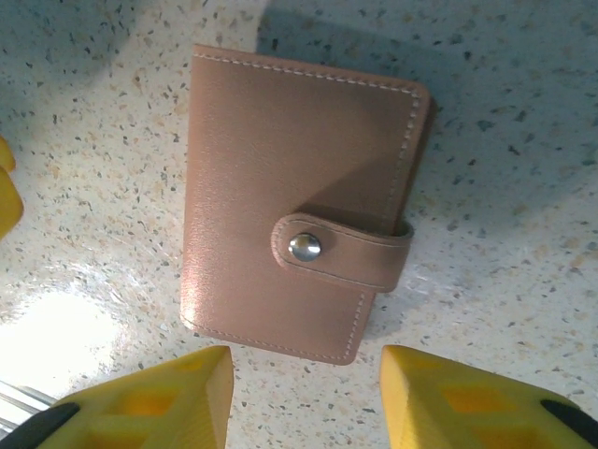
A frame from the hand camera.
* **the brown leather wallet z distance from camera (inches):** 4
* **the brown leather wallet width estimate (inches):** 3
